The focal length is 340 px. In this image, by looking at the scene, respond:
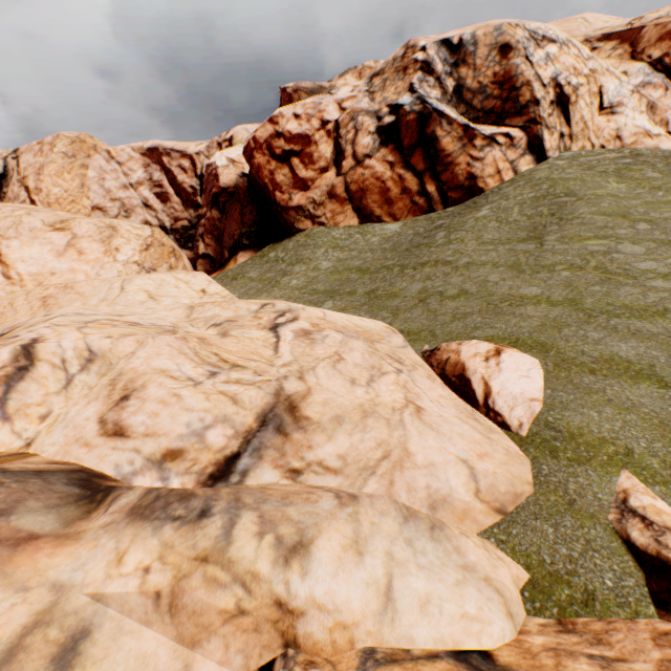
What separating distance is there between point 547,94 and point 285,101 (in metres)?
35.1

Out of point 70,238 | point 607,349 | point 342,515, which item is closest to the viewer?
point 342,515

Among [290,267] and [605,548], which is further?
[290,267]

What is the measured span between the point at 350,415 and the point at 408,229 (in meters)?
22.7

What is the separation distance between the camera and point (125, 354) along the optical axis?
27.0ft

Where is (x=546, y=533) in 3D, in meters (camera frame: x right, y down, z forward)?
(3.36, 3.14, 5.33)

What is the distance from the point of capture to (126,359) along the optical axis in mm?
8086

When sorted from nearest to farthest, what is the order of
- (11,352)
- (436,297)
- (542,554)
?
(542,554)
(11,352)
(436,297)

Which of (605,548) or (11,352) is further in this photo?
(11,352)

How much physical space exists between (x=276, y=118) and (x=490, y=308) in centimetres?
2811

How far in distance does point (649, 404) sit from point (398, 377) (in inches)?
209

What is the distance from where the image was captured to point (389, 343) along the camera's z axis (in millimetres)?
11539

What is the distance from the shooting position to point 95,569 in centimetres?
417

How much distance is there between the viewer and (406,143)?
90.0 feet

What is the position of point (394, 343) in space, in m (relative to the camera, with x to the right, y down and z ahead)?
(2.07, 0.28, 11.73)

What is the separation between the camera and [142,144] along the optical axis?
5303 cm

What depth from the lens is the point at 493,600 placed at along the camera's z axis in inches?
161

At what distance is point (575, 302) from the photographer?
36.9ft

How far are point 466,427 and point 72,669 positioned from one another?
675 cm

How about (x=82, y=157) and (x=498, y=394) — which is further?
(x=82, y=157)

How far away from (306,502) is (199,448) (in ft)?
9.17

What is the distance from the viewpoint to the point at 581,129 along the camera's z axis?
97.7ft

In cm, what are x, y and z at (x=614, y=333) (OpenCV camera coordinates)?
(778, -4, 934)
